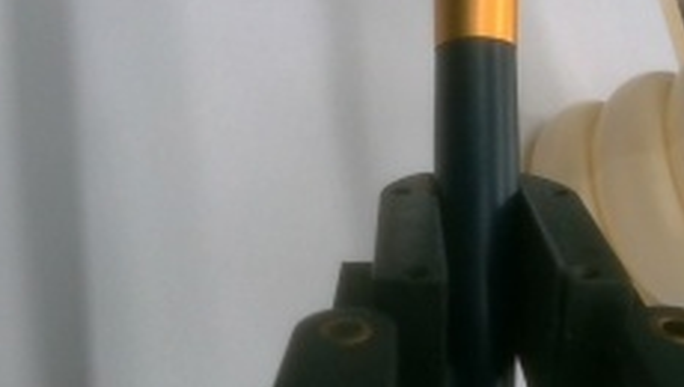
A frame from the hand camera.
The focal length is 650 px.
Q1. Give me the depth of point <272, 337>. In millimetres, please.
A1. 178 millimetres

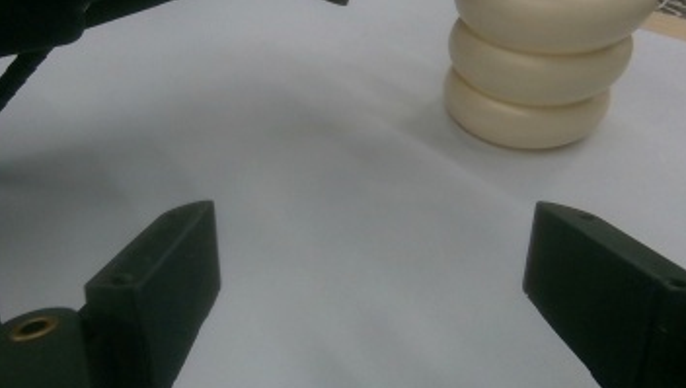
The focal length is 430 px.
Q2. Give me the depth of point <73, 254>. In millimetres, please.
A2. 231 millimetres

